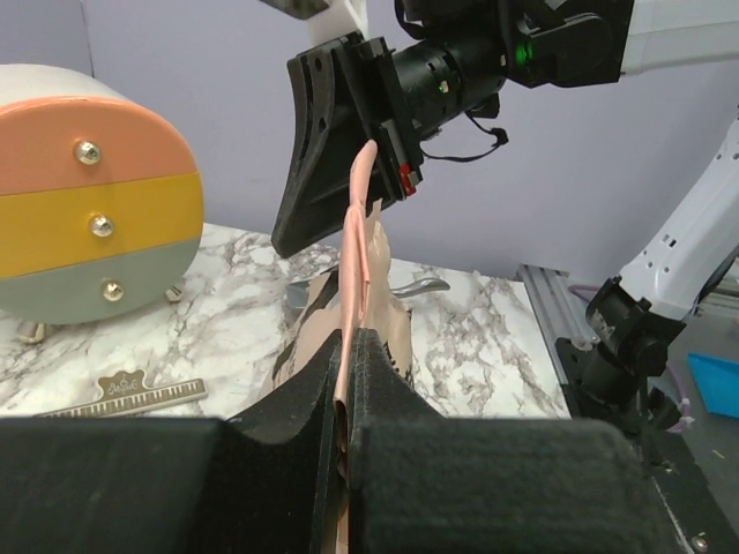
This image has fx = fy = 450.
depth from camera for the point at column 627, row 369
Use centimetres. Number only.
50
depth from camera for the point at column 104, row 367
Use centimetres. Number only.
47
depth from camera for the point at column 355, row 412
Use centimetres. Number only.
8
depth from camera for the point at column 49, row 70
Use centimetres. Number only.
47
